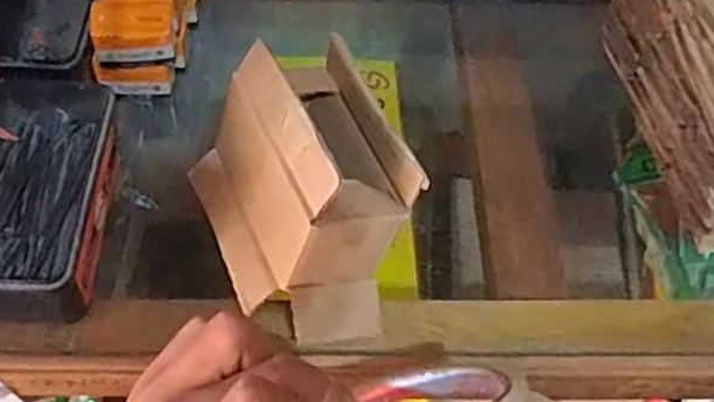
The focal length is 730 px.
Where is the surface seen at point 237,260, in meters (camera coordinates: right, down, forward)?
(-0.073, 0.036, 0.435)

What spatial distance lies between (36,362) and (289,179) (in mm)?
185

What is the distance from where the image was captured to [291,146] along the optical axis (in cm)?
38.7

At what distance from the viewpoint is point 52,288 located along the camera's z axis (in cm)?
36.6

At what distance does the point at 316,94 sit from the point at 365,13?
0.343 m

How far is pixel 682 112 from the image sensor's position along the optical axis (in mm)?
461

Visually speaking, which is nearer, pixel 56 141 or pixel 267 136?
pixel 267 136

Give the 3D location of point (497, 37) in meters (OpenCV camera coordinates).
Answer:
(0.110, -0.130, 0.584)

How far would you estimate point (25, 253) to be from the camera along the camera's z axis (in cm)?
39.2

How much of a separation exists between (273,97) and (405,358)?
0.165m

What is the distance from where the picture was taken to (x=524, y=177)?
0.504 m

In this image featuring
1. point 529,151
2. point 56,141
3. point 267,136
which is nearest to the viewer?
point 267,136

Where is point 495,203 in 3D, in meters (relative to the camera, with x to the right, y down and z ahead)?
(0.090, 0.001, 0.489)

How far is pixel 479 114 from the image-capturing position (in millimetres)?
529

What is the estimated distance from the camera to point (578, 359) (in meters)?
0.429

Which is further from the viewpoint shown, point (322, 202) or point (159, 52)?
point (159, 52)

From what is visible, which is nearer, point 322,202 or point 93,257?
point 322,202

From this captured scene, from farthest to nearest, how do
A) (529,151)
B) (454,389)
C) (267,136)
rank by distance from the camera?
(529,151), (267,136), (454,389)

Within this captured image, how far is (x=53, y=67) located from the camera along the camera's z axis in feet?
1.478

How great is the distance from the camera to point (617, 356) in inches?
16.99

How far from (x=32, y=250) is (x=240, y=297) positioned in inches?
4.71

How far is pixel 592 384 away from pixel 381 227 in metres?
0.160

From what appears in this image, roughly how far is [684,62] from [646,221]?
10.04 inches
